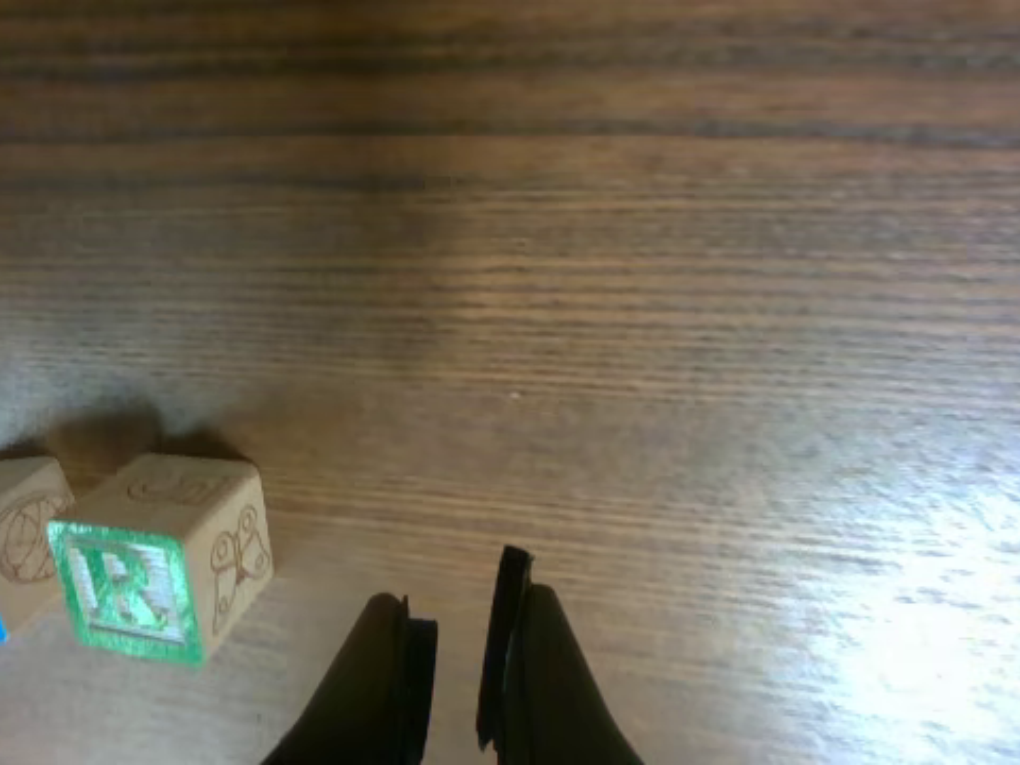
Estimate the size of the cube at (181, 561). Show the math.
Real size ~ 4.3 cm
Opposite edges: (58, 561), (270, 561)
Size in the image = 270 - 58 = 212 px
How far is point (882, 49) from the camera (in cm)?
9.7
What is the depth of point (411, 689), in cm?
8.0
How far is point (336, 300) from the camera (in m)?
0.13
